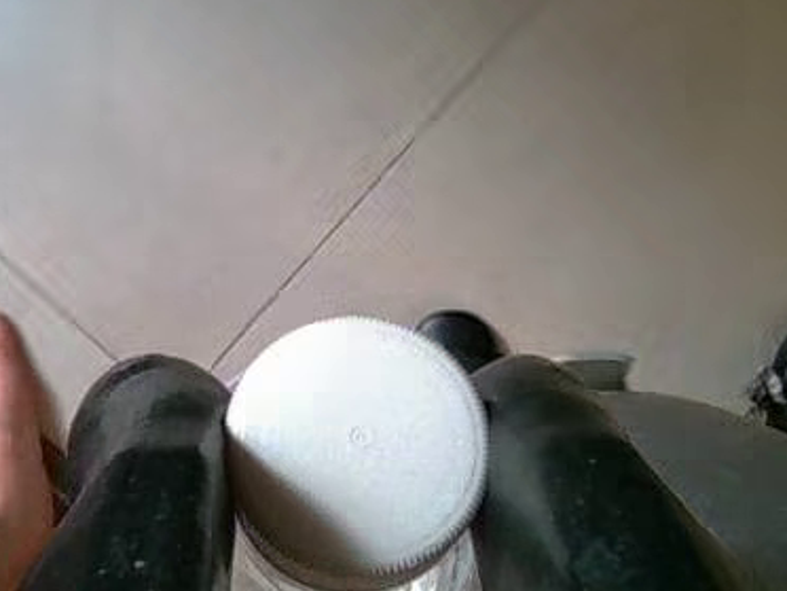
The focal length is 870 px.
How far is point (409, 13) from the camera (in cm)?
61.4
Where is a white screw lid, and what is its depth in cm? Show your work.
Position in the image: (356, 422)
Edge pixels: (356, 318), (356, 589)
Apparent size = 589 - 318 = 271 px
Physical size ≈ 2.8 cm
Distance = focal length * physical size / apparent size = 870 * 2.8 / 271 = 9.0 cm
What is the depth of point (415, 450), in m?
0.084
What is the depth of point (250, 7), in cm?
62.9
